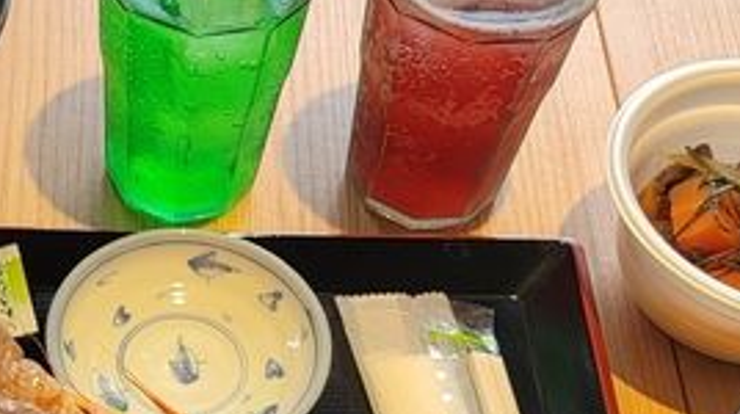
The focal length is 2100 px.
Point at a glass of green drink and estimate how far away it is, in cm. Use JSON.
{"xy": [202, 4], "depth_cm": 62.3}
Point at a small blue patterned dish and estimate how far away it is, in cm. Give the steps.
Location: (194, 332)
Edge pixels: (53, 302), (329, 365)
Size in pixels = sqrt((329 - 53)**2 + (365 - 302)**2) = 283 px
True size ~ 8.8 cm
Distance from the camera = focal length * true size / size in pixels = 2100 * 8.8 / 283 = 65.3 cm
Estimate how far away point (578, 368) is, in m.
0.66
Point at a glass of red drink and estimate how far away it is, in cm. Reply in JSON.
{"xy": [470, 12], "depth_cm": 61.6}
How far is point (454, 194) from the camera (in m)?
0.69
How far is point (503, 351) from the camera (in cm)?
66.6
